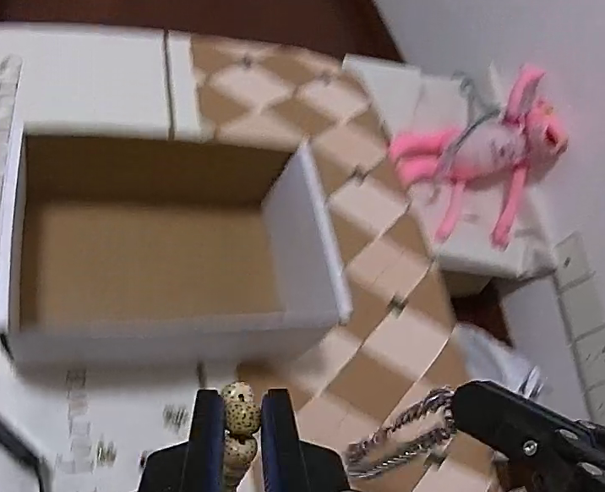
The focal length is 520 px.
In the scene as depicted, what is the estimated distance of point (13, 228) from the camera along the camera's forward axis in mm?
227

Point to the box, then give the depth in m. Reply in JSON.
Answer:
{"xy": [167, 346], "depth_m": 0.261}

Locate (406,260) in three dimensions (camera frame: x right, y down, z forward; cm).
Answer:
(8.5, 1.2, 42.1)

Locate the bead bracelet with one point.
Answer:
[241,413]

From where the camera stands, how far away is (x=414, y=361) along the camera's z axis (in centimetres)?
37.6

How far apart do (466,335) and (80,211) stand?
696mm

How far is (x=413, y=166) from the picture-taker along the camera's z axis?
860 mm

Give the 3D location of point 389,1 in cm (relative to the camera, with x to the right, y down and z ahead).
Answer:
(26.2, -69.7, 135.6)

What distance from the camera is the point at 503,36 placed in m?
0.97

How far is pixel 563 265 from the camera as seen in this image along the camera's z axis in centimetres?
85.8

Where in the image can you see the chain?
(404, 434)

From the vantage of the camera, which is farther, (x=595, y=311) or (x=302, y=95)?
(x=595, y=311)

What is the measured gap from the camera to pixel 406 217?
1.466ft

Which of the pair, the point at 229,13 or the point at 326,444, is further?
the point at 229,13

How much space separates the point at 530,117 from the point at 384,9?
28.52 inches

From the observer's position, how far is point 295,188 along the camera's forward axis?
0.34m

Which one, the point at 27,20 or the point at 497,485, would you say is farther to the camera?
the point at 27,20

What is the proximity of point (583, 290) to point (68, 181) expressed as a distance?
0.83m

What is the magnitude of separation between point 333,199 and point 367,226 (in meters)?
0.04

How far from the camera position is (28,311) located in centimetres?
27.3
